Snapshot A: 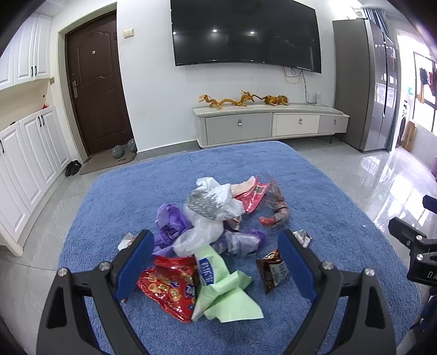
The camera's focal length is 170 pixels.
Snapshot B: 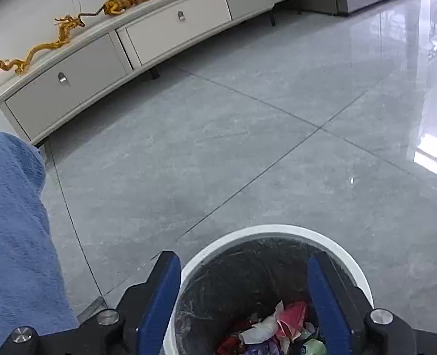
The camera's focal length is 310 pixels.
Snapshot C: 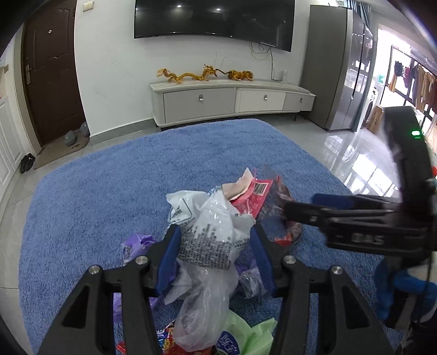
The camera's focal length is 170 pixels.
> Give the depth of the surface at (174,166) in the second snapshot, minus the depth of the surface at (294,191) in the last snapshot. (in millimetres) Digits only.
744
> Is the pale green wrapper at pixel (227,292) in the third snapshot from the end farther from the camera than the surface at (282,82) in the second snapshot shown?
Nope.
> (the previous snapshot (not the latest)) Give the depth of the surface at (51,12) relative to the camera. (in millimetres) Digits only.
1190
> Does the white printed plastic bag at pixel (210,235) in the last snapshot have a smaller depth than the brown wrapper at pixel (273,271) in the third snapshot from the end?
Yep.
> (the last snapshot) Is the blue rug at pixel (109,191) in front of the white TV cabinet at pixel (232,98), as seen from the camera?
Yep.
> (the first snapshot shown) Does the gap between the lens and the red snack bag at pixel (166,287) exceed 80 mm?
Yep.
